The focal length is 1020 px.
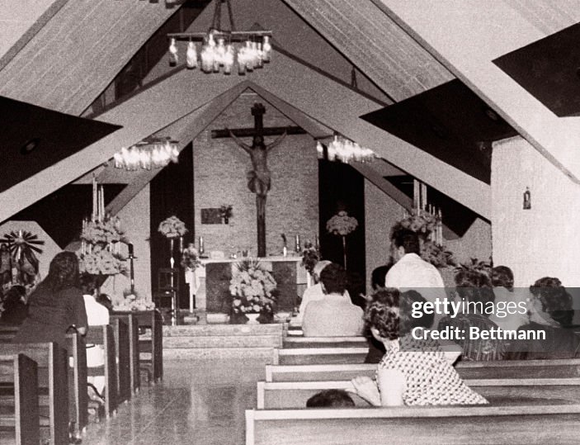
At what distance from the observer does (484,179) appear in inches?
501

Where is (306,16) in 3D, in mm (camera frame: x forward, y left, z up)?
(12699, -207, 2580)

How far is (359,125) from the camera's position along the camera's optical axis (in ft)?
46.2

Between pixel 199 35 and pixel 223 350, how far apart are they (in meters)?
3.96

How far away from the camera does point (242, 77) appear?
15314 mm

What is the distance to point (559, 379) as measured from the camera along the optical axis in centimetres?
482

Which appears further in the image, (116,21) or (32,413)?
(116,21)

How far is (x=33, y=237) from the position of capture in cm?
1748

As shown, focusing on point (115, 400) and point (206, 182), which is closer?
point (115, 400)

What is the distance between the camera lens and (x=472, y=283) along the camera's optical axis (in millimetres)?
6320

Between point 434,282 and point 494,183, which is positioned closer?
point 434,282

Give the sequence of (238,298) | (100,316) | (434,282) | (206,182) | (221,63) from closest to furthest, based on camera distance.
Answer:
(434,282) → (100,316) → (221,63) → (238,298) → (206,182)

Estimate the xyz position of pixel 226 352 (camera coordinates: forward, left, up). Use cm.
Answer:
(1248, 78, -159)

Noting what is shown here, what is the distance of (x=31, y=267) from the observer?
17.1 metres

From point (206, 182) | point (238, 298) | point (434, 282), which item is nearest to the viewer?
point (434, 282)

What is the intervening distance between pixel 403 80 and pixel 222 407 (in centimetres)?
514

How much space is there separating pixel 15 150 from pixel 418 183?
6.62 meters

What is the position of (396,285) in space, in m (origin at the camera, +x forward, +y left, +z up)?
(7.28, -0.76, -0.45)

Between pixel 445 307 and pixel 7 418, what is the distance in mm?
2706

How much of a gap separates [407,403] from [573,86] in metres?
5.54

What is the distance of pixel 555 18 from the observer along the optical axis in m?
8.30

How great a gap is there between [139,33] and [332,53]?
10.1 feet

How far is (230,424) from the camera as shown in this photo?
24.7ft
